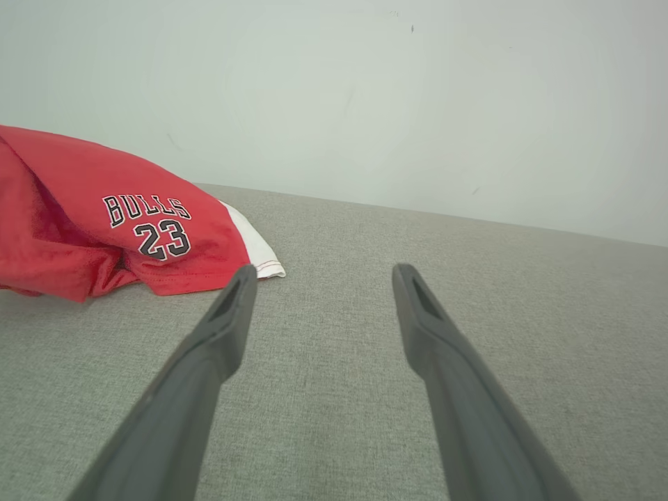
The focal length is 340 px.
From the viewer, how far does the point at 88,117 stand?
60.5 cm

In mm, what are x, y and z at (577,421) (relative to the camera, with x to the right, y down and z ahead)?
(161, 113, 218)

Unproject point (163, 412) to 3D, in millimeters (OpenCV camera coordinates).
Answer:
(-33, 31, 61)

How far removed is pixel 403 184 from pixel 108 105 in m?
0.563

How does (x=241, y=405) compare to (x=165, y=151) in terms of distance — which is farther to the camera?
(x=165, y=151)

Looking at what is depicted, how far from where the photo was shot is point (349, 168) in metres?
0.648

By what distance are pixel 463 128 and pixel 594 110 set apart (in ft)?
0.743

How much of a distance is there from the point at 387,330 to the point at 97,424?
0.199 meters

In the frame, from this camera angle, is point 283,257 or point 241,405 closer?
point 241,405

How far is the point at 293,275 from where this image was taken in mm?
301

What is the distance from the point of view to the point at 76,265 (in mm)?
226

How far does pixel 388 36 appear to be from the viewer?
0.550m

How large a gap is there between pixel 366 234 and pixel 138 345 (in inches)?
9.96

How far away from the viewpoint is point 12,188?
0.212 meters

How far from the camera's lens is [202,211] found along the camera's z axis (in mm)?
293

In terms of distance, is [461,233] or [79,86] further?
[79,86]

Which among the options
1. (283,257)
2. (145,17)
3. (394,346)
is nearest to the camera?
(394,346)

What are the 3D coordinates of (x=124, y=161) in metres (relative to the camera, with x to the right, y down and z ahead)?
(-0.182, -0.078, 0.285)

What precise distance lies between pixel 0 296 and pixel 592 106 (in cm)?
84.5

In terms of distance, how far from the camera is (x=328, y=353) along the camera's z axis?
0.773 feet

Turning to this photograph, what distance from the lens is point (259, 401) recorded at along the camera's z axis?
0.203 metres

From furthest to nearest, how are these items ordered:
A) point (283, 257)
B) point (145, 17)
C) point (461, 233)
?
1. point (145, 17)
2. point (461, 233)
3. point (283, 257)

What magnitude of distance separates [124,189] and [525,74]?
0.627 metres
